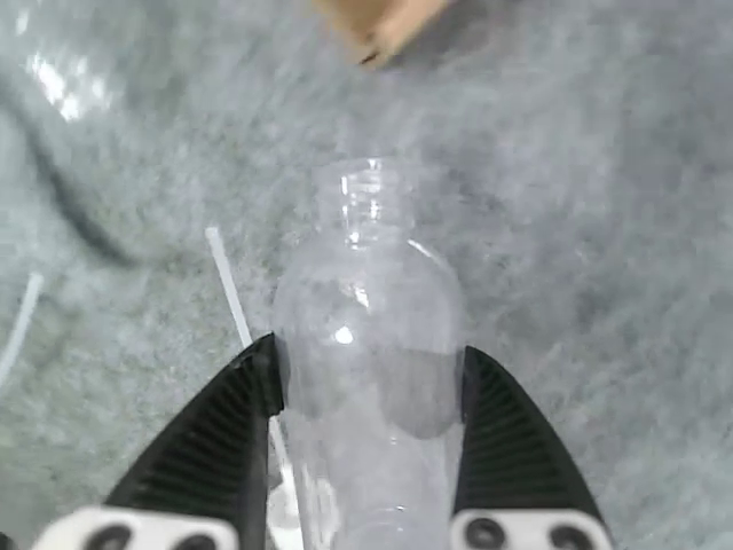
Operator: quick check: pixel (78, 303) or pixel (377, 345) closer to cam?
Robot: Pixel (377, 345)
Operator: Which of these two is further from the camera: pixel (347, 343), pixel (688, 466)?
Robot: Pixel (688, 466)
Operator: Pixel (648, 93) is how far from the camera in centimeters?
Robot: Roughly 15.6 centimetres
Operator: How far into the scene is pixel (354, 322), counting from the camera in centimeters?
Robot: Roughly 12.8 centimetres
